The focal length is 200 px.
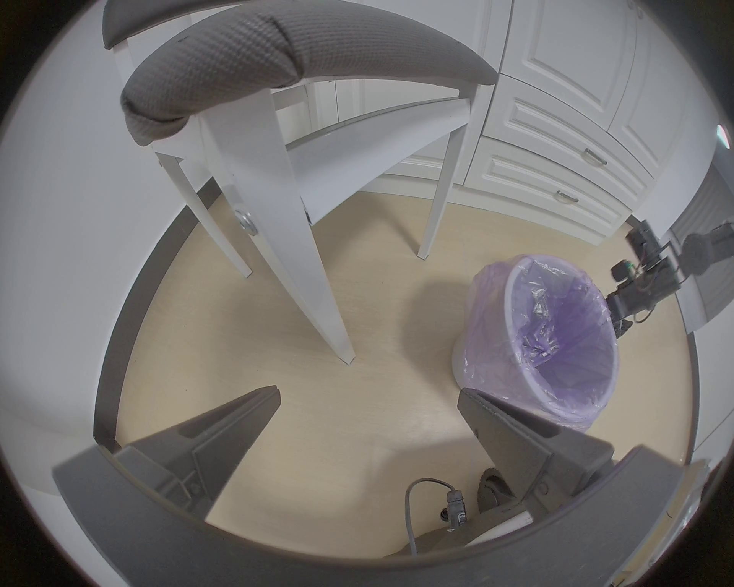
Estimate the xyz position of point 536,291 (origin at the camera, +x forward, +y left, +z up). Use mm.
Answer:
(264, -281, 5)

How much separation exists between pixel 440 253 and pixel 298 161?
1.722ft

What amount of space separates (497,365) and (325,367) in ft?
1.045

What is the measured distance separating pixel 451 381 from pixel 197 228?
3.262 feet

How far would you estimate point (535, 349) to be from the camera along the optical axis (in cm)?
26.4

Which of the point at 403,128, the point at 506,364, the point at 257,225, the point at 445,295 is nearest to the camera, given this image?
the point at 257,225

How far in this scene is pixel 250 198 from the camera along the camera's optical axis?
0.213 ft

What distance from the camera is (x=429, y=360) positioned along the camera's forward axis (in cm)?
40.2

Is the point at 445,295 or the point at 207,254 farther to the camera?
the point at 207,254

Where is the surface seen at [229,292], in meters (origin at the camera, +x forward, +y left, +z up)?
(0.483, 0.379, 0.007)

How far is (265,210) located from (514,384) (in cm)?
27.9

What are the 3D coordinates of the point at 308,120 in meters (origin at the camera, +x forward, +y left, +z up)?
(0.445, 0.167, 0.504)

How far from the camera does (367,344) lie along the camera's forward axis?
420mm

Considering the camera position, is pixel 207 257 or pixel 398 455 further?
pixel 207 257

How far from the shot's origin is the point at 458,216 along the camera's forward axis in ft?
2.023

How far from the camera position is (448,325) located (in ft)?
1.436

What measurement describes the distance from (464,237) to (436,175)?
0.719ft

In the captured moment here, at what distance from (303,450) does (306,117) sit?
822 millimetres

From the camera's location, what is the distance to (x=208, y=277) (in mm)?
508

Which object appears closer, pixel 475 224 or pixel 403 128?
pixel 403 128

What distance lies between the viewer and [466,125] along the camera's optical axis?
0.736ft

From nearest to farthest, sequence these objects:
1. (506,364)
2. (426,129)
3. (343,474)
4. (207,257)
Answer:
(426,129) → (506,364) → (343,474) → (207,257)

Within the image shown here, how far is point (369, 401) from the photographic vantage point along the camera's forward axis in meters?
0.364
